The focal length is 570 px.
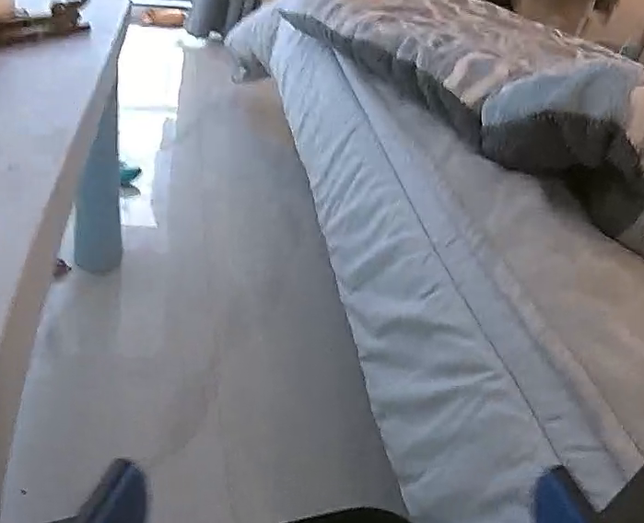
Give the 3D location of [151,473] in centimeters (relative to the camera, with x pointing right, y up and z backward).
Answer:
(-21.7, -26.3, -65.3)

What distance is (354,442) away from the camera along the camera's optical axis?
762 millimetres

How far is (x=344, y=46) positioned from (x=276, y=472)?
571mm

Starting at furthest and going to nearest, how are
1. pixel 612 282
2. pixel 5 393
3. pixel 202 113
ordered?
pixel 202 113 → pixel 612 282 → pixel 5 393

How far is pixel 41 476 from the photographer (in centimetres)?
60.5

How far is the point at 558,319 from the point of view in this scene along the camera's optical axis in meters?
0.378

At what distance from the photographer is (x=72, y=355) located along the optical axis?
0.759m

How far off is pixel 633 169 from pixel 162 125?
1.158 meters

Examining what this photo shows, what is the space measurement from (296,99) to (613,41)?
2040 millimetres

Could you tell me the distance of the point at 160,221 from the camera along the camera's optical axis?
104.1cm

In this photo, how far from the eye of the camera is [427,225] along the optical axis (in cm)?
54.1

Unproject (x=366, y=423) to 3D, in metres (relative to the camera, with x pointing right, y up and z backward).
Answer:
(0.064, -0.232, -0.791)

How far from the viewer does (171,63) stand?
1.659 metres

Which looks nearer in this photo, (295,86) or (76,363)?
(76,363)

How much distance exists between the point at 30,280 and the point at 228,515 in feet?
1.567

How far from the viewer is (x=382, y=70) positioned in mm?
652

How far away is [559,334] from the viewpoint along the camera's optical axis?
14.55 inches

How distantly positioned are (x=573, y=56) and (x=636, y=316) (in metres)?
0.759

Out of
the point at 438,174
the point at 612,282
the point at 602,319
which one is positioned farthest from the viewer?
the point at 438,174

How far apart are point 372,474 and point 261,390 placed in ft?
0.658

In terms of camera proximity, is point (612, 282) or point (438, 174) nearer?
point (612, 282)

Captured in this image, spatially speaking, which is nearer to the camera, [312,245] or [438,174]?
[438,174]

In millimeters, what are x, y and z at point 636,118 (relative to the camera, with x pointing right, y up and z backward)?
(246, 119, -390)
